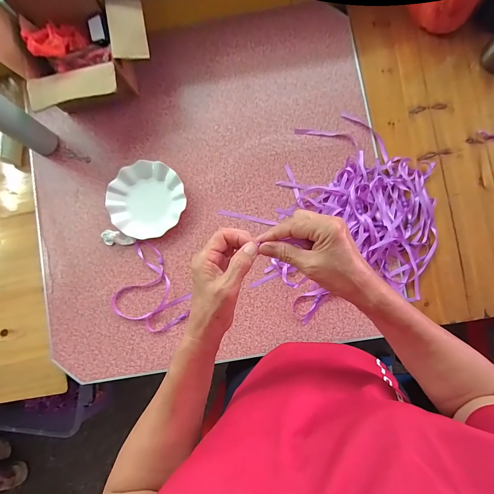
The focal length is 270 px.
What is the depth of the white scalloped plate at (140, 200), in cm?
64.8
